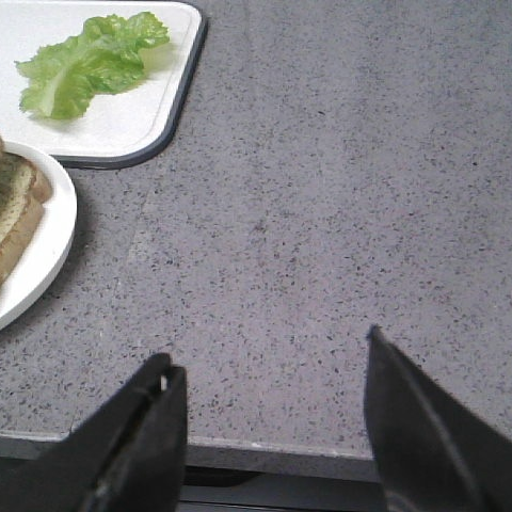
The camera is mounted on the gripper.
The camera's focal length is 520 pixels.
### how much sideways and how much vertical for the gripper to target the lettuce near 98,61
Give it in meters. Return JSON. Positive means right and down.
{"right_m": -0.15, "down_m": -0.06}

### How far past the fingertips, in the pointing direction, is the lettuce near 98,61 (meters)? Return JSON.
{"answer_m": 0.38}

